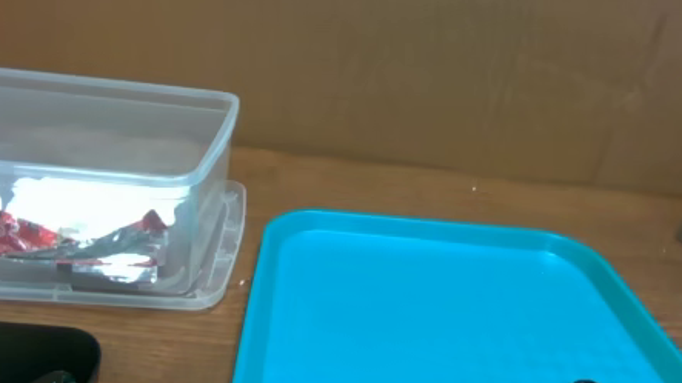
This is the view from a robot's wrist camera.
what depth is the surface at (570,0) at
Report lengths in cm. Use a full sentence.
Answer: Looking through the camera, the surface at (570,0) is about 54.7 cm away.
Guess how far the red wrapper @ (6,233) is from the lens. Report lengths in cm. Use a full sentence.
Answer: From the lens, the red wrapper @ (6,233) is about 31.5 cm away.
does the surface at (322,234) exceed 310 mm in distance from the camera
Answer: yes
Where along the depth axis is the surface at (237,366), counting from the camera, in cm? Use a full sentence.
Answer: Looking through the camera, the surface at (237,366) is about 28.4 cm away.
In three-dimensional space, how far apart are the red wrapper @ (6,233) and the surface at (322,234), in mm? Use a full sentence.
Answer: The segment joining the red wrapper @ (6,233) and the surface at (322,234) has a length of 245 mm.
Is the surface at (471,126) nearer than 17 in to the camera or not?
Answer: no
